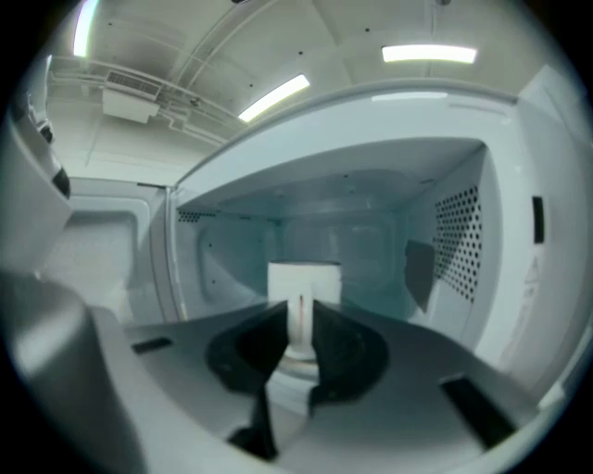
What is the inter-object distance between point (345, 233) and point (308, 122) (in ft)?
0.869

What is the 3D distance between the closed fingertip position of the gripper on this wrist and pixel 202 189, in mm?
126

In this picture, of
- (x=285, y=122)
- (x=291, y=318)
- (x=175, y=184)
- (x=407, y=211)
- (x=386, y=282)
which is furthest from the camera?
(x=386, y=282)

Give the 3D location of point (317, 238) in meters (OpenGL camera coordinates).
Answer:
(0.043, -0.012, -0.335)

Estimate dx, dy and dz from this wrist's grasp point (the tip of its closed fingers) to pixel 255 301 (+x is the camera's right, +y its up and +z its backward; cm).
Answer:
(-8.2, -8.4, -14.9)

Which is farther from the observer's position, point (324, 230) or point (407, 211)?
point (324, 230)

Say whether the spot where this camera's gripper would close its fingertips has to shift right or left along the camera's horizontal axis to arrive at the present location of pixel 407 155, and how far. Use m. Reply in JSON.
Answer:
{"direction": "right", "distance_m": 0.062}

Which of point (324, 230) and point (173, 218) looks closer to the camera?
point (173, 218)

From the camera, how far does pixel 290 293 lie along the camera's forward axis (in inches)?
4.04

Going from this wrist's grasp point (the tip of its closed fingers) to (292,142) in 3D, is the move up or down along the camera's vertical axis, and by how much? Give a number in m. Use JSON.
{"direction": "up", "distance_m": 0.102}

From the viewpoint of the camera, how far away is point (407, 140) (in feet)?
0.146

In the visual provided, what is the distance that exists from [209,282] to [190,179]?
160mm

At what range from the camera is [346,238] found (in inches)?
11.82

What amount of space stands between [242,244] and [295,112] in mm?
250

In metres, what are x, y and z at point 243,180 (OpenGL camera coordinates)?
(-0.040, 0.037, -0.091)

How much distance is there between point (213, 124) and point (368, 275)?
3.789 meters

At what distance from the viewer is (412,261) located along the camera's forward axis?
0.157 meters

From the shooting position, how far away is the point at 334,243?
0.316 metres

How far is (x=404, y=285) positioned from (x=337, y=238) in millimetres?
167

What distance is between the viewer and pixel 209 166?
0.104m

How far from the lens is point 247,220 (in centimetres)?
27.7

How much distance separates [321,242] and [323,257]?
0.039 metres

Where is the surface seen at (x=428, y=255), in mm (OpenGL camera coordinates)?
(130, -23, -110)

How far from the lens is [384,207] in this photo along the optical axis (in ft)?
0.774

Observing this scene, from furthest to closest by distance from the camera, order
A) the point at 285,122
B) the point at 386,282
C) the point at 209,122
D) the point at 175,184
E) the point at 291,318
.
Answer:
1. the point at 209,122
2. the point at 386,282
3. the point at 175,184
4. the point at 291,318
5. the point at 285,122

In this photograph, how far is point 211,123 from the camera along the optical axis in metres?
2.262

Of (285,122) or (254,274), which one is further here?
(254,274)
